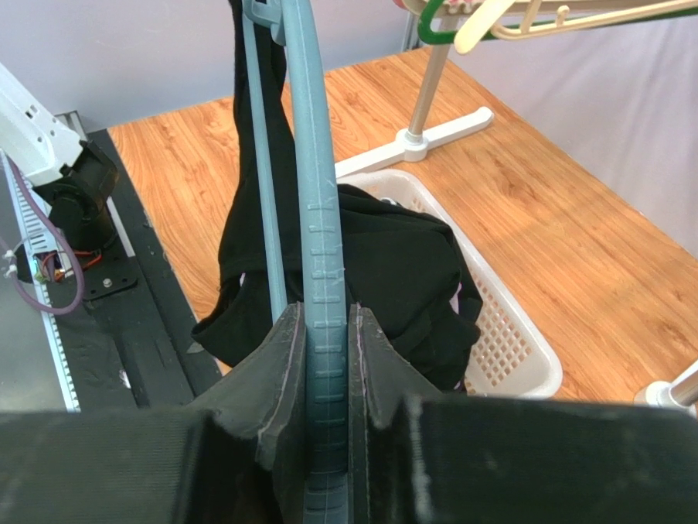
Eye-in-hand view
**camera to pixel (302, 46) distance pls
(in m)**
Pixel (302, 46) appears at a camera distance of 0.141 meters.

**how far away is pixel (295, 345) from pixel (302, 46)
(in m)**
Straight-line distance, pixel (302, 46) to pixel (295, 345): 0.086 meters.

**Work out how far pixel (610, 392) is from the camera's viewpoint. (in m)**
The depth of pixel (610, 392) is 0.625 meters.

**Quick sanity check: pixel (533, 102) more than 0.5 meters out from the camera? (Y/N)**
Y

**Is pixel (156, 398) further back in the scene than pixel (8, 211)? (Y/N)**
N

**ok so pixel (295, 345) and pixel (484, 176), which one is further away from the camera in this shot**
Of pixel (295, 345) and pixel (484, 176), the more remote from the camera is pixel (484, 176).

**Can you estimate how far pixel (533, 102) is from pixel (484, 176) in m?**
The vector from pixel (484, 176) to pixel (533, 102) has a length of 0.209 meters.

